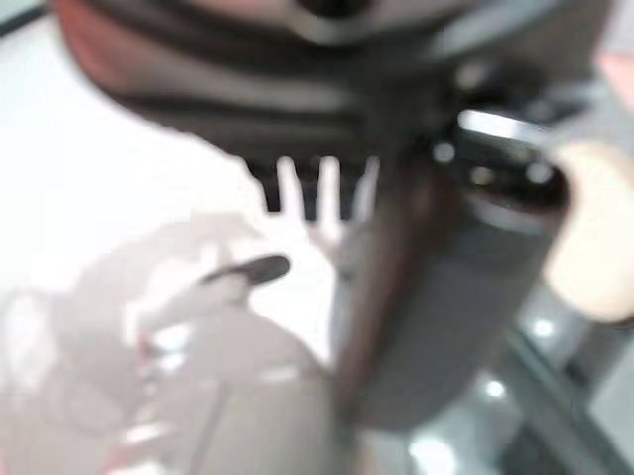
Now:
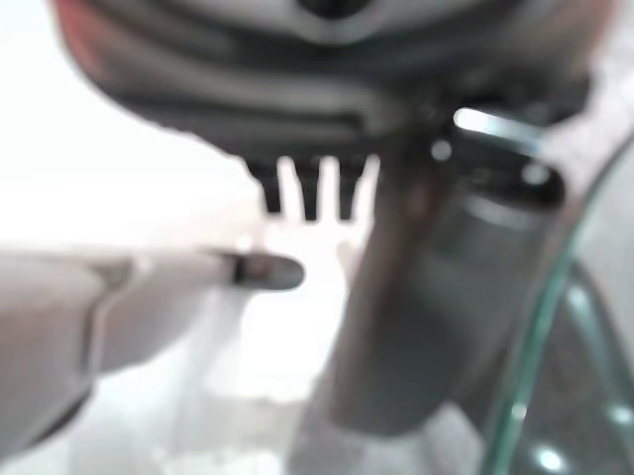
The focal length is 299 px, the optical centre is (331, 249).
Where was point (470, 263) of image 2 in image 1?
on the gripper
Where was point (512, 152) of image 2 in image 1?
on the gripper
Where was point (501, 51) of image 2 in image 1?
on the gripper
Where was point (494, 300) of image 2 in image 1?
on the gripper
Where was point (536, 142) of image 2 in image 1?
on the gripper
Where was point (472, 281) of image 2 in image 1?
on the gripper
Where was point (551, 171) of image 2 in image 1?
on the gripper
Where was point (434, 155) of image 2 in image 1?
on the gripper
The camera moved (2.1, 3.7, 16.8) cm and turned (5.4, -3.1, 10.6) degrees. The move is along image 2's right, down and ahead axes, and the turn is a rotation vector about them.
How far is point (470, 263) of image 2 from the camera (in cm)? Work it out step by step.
In image 1: it moves with the camera, so can't triangulate
Estimated depth ≈ 5.2 cm
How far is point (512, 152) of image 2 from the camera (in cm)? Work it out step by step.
In image 1: it moves with the camera, so can't triangulate
Estimated depth ≈ 5.4 cm
